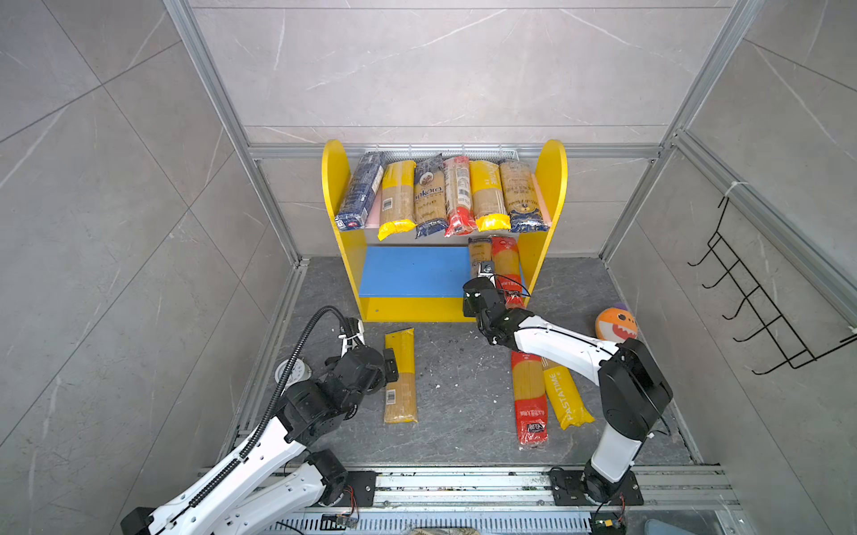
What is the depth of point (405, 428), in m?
0.841
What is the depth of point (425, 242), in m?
1.229
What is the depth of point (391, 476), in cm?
77.8
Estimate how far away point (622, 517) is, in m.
0.717
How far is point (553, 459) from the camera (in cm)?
79.7
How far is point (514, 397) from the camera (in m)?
0.883
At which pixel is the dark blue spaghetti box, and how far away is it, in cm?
(360, 185), 75.1 cm
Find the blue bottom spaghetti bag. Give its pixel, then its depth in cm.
(526, 213), 70.1 cm
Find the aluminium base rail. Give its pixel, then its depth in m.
(504, 494), 0.743 m
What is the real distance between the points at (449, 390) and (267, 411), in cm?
54.2
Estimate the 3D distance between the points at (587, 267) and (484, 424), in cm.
71.2
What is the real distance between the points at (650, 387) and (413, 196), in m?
0.595
